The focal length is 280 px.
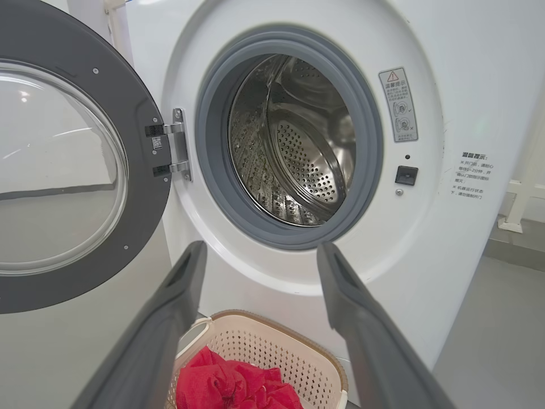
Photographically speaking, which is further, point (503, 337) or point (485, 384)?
point (503, 337)

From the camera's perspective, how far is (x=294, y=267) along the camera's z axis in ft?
1.624

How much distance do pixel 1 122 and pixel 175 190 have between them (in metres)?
0.302

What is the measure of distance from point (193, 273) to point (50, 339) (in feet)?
2.749

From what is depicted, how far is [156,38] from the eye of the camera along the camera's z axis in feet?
1.499

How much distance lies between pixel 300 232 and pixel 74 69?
16.76 inches

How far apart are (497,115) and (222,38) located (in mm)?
357

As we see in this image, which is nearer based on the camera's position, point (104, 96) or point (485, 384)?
point (104, 96)

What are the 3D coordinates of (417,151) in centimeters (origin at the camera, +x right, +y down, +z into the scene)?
(16.8, -6.1, 33.0)

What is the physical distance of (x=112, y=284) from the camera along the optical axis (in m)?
0.833

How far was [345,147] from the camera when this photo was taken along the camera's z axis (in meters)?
0.715

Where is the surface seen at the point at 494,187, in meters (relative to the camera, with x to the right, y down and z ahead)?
(0.224, -0.017, 0.287)

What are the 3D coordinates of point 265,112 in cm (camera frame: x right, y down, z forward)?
(-1.8, -24.0, 72.5)

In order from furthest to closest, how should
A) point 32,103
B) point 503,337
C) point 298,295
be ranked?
point 503,337
point 298,295
point 32,103

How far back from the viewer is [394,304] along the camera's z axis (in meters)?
0.390

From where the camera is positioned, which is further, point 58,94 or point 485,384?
point 485,384

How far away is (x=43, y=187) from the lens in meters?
0.386

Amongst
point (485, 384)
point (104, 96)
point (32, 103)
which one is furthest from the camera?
point (485, 384)

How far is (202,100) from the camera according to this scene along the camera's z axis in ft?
1.542

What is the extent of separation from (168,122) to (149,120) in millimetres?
54

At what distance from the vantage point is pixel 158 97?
0.498 m

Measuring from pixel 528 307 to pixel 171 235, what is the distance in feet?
3.192

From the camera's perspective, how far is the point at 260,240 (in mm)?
521
